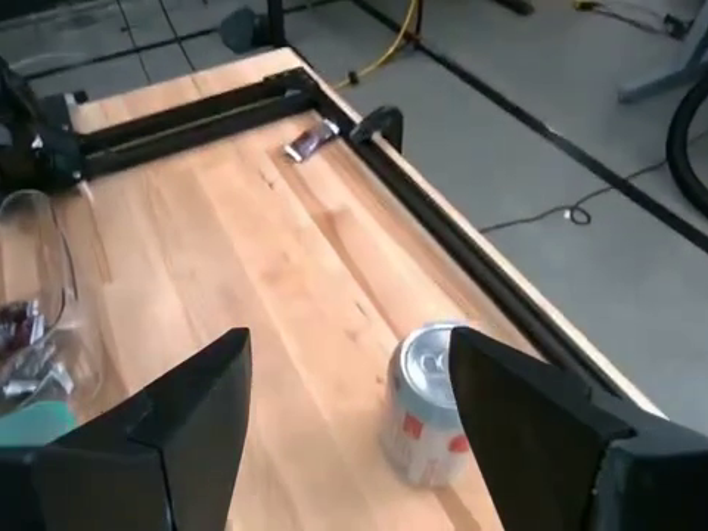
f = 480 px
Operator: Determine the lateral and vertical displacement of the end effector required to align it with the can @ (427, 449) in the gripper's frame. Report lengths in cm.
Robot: In its own frame, the gripper should go toward the can @ (427, 449) by 5.5 cm to the right and 14.2 cm down.
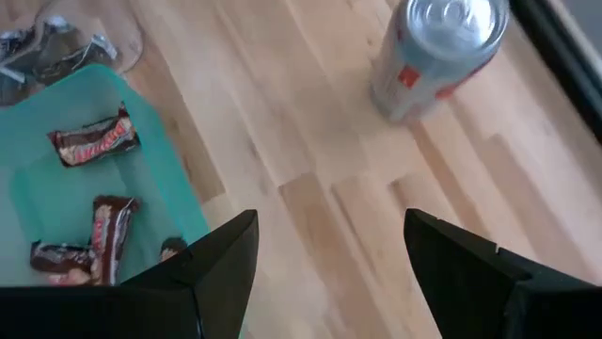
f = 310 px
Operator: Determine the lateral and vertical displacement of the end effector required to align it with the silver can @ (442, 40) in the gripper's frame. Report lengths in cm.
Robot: In its own frame, the gripper should go toward the silver can @ (442, 40) by 6.3 cm to the right and 6.3 cm up.
